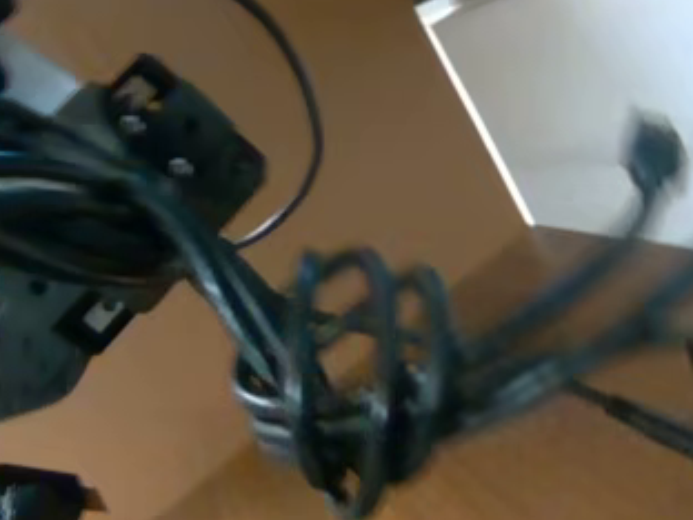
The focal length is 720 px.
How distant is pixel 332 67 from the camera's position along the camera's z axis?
3.398 ft

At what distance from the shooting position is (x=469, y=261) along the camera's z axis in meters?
1.150

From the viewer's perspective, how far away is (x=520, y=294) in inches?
39.23

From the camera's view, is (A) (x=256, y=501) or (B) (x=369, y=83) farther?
(B) (x=369, y=83)

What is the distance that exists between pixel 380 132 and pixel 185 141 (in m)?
0.811

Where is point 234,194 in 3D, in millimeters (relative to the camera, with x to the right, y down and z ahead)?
(-42, -25, 286)

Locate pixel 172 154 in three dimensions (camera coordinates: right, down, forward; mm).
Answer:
(-64, -40, 280)

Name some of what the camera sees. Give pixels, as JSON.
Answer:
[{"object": "knot", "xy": [354, 385]}]

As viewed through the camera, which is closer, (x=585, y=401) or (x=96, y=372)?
(x=585, y=401)

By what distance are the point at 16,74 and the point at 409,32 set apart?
34.43 inches

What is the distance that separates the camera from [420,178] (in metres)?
1.105

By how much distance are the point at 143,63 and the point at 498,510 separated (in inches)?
20.93

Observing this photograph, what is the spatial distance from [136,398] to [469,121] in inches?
24.96

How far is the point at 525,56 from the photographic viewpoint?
0.916m

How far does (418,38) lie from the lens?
1076 millimetres

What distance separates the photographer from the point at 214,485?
1.023 m

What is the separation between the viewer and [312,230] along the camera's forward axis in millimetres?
1055

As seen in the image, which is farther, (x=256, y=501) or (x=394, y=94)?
(x=394, y=94)
